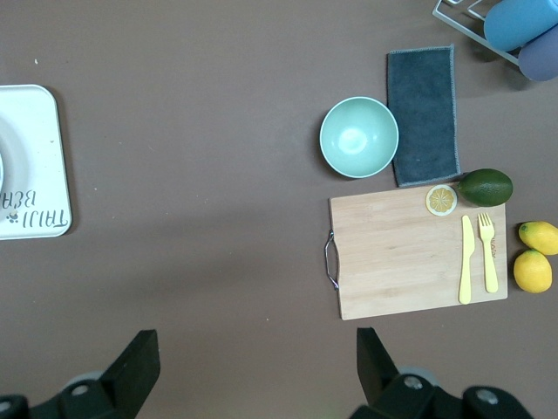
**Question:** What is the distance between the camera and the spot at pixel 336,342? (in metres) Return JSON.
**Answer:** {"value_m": 0.654}

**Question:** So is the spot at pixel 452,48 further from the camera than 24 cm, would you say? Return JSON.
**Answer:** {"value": true}

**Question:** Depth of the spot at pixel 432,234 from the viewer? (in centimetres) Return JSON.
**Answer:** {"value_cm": 62.6}

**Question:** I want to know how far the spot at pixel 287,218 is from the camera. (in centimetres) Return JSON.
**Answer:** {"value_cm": 62.1}

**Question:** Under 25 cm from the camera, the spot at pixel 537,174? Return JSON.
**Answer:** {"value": false}

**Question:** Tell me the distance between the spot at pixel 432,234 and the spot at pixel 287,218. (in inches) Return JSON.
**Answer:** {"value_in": 10.7}

